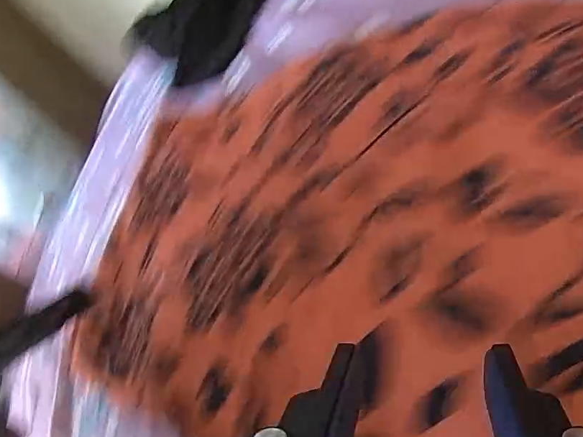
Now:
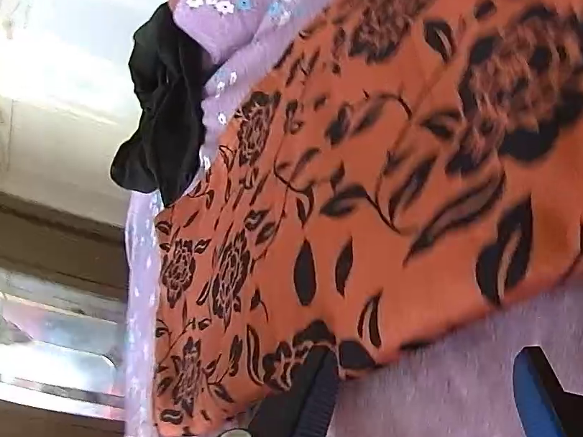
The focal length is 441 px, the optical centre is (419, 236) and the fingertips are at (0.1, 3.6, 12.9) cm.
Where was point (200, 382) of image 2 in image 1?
[145, 354]
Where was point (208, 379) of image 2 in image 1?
[156, 369]
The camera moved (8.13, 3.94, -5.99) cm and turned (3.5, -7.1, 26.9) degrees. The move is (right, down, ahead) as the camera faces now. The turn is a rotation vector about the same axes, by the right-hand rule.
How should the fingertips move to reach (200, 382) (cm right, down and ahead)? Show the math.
In image 1: (145, 354)
Lens distortion: too large to triangulate
Estimated depth ≈ 29.9 cm
Right of the camera ≈ -17.0 cm
Down from the camera ≈ 11.3 cm
Offset = (right, down, depth) - fingertips = (-17.0, 11.3, 29.9) - (0.1, 3.6, 12.9) = (-17.1, 7.7, 17.0) cm
If I closed now, would that point be between the fingertips? no
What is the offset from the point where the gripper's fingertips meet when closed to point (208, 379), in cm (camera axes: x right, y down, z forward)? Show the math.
In image 1: (156, 369)
Lens distortion: too large to triangulate
Estimated depth ≈ 28.9 cm
Right of the camera ≈ -15.7 cm
Down from the camera ≈ 10.6 cm
Offset = (right, down, depth) - fingertips = (-15.7, 10.6, 28.9) - (0.1, 3.6, 12.9) = (-15.8, 7.0, 16.0) cm
If I closed now, would that point be between the fingertips? no
